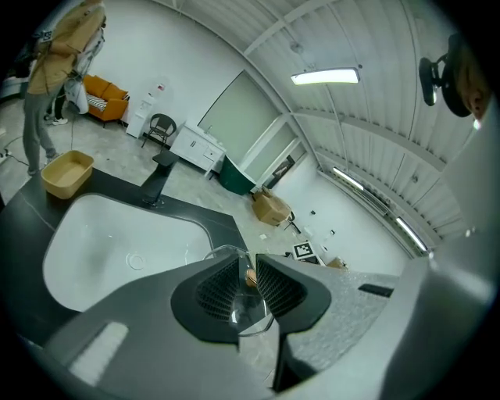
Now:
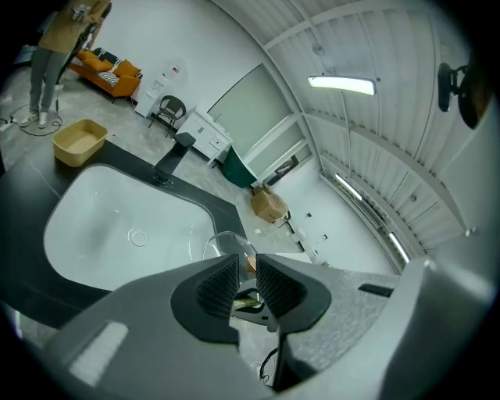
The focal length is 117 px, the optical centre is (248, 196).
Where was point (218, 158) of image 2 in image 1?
[214, 169]
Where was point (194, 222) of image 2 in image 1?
[190, 240]
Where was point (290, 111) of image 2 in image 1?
[278, 112]
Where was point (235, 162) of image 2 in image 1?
[231, 171]
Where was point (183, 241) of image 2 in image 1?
[179, 261]
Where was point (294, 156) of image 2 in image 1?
[289, 156]
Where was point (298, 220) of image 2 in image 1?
[303, 219]
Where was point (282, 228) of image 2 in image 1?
[288, 230]
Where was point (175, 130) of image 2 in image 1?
[168, 146]
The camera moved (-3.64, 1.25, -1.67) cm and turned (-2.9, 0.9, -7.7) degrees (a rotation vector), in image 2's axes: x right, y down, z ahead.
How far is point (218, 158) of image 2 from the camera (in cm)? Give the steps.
In image 1: (214, 169)
Lens distortion: small
With the camera's turn undone = (214, 169) rotated by (2.9, -0.9, 7.7) degrees = (216, 158)
Parallax in x = 216 - 218 = -2 px, too small to triangulate
Estimated depth ≈ 315.3 cm
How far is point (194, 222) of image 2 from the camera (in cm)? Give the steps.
In image 1: (190, 240)
Lens distortion: too large to triangulate
Estimated depth ≈ 40.0 cm
